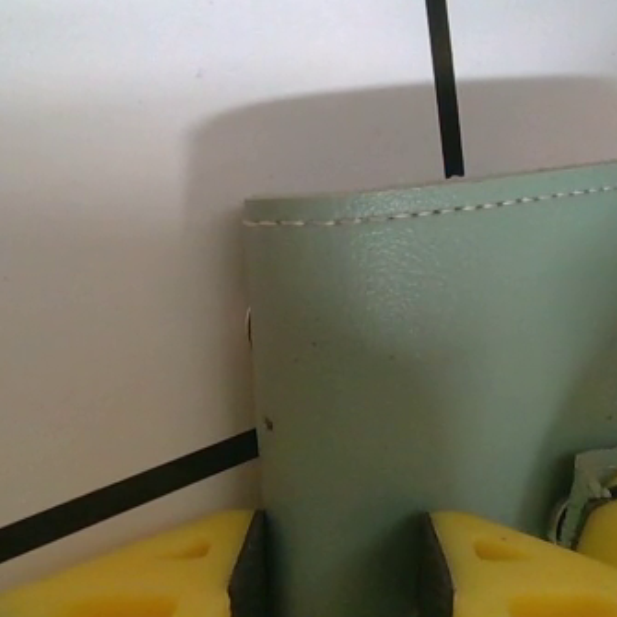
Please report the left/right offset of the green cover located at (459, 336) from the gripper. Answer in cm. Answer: right 1.4 cm
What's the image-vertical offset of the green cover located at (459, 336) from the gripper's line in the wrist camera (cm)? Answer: up 2.7 cm
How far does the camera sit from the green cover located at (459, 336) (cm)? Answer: 8.9 cm
